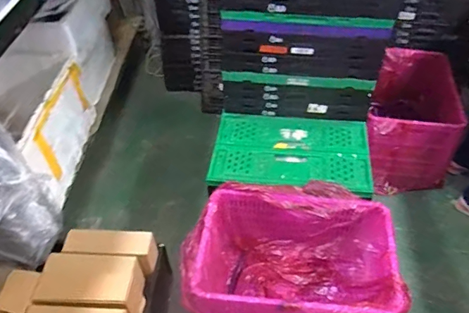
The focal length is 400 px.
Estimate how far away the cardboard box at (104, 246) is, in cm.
126.0
